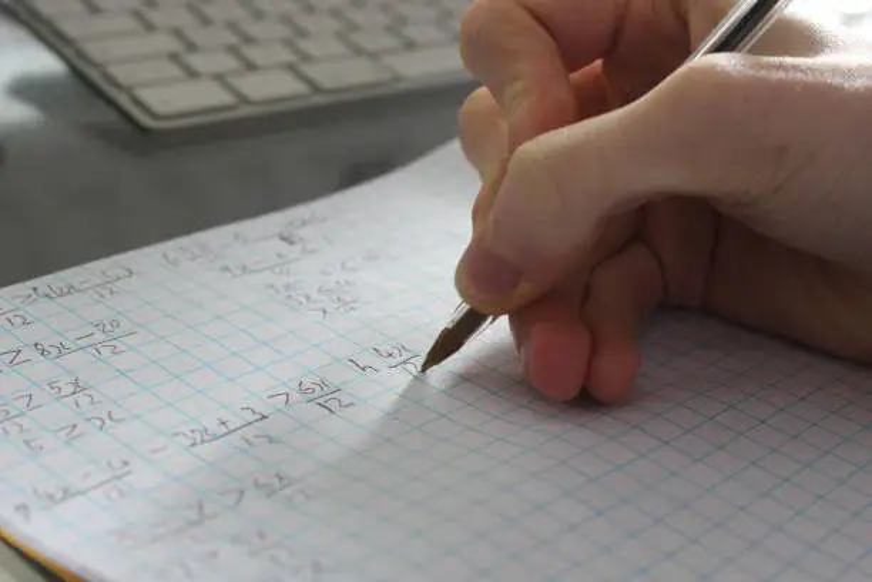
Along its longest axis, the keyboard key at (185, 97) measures 1.8 centimeters.
